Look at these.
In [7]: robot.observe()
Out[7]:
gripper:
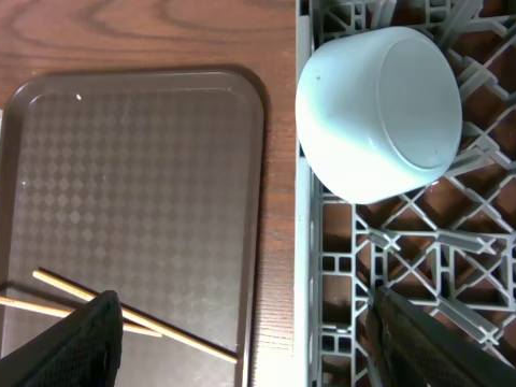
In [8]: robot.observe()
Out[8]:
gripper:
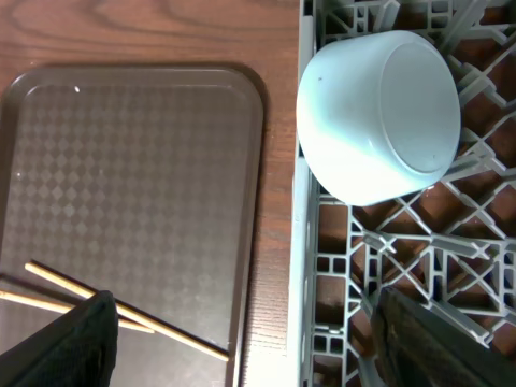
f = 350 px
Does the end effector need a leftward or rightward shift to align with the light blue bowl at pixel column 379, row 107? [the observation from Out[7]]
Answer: right
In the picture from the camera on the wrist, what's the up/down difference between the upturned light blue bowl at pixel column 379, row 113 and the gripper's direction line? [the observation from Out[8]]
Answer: up by 3.0 cm
